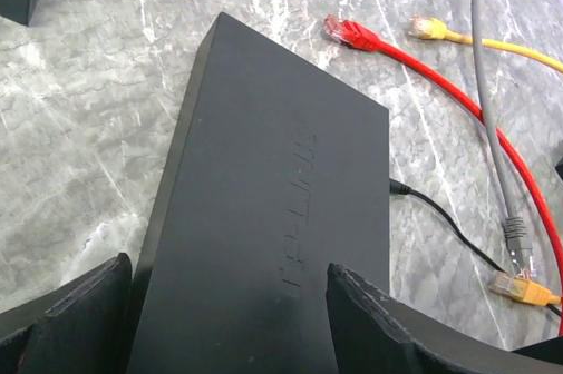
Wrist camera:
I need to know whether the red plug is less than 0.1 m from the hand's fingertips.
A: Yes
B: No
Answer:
B
